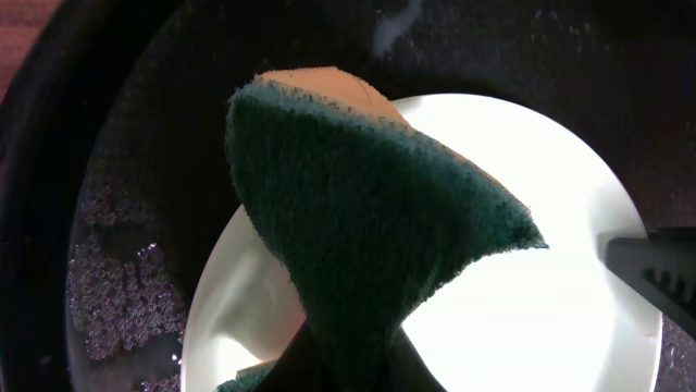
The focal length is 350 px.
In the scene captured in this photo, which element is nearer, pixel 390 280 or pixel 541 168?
pixel 390 280

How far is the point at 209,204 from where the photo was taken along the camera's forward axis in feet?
0.413

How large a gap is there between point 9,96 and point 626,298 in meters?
0.233

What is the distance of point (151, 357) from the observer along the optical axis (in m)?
0.124

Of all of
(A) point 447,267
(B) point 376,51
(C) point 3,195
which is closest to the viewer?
(A) point 447,267

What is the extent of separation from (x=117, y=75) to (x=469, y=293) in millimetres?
148

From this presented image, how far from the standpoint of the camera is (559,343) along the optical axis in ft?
0.492

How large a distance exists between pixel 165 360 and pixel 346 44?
0.438ft

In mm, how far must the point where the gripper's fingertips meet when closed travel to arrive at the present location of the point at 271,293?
35

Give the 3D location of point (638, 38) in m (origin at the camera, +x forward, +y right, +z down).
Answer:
(0.164, 0.135, -0.074)

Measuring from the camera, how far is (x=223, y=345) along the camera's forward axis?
118mm

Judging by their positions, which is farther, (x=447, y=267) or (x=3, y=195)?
(x=3, y=195)

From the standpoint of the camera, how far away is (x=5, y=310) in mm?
106

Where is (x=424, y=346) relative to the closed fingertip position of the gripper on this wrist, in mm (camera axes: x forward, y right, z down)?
(41, 30, 24)

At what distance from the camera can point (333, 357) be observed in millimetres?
70

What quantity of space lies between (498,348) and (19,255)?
173 mm

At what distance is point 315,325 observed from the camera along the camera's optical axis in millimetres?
70

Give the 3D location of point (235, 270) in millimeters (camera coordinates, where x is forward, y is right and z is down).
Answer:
(117, -38, 24)

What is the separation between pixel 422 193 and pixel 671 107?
0.186 meters

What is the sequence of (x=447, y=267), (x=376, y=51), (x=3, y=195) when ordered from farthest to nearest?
(x=376, y=51)
(x=3, y=195)
(x=447, y=267)

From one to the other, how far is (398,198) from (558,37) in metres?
0.142

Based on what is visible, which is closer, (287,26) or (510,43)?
(287,26)

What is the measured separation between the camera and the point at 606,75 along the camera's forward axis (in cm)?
16.1

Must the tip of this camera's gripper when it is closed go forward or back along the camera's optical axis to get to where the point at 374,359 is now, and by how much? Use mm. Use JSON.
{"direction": "back", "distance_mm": 26}

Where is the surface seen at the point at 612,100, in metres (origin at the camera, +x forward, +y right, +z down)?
(0.163, 0.122, -0.044)

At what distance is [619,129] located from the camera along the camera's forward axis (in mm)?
164

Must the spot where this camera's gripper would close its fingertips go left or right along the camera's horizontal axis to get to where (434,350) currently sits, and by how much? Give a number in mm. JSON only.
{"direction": "right", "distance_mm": 34}
